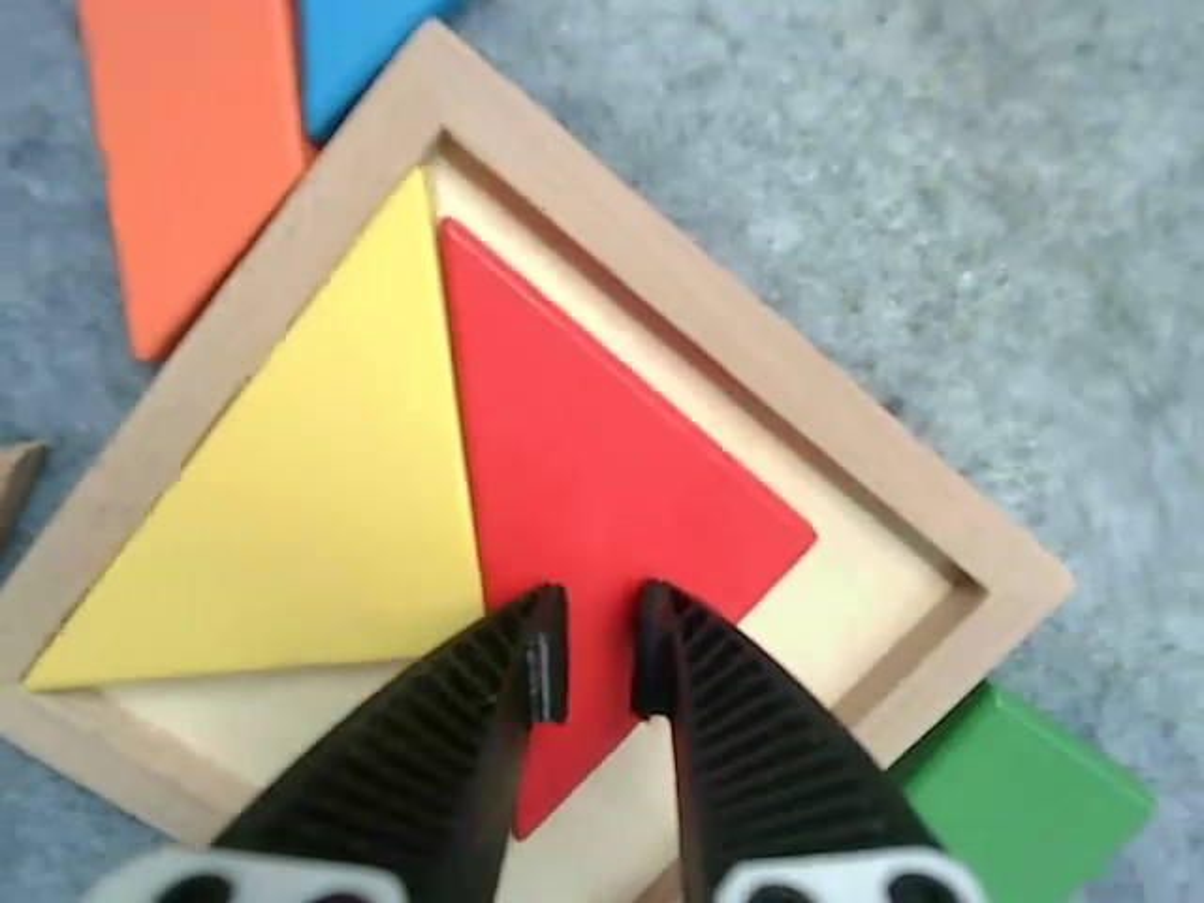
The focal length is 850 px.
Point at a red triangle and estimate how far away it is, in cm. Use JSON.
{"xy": [604, 493], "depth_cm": 12.1}
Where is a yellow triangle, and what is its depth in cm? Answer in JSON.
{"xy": [311, 540], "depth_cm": 11.7}
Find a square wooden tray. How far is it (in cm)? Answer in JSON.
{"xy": [922, 584], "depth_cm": 13.1}
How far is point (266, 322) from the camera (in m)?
0.109
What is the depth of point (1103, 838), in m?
0.135
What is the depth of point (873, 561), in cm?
12.9
